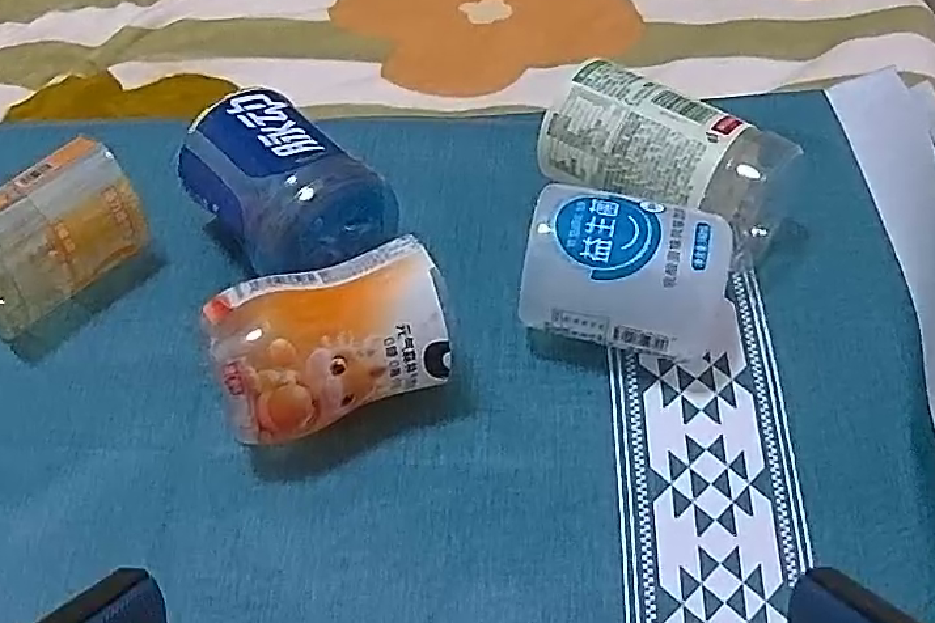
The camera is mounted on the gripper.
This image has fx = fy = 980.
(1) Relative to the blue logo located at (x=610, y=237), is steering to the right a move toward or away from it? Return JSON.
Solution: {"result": "toward"}
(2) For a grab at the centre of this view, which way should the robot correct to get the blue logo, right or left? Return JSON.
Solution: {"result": "right"}
